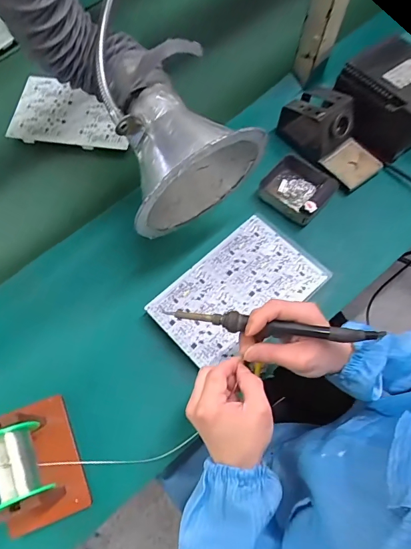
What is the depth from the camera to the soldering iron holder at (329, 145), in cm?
54.8
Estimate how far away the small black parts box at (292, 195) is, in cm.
54.0
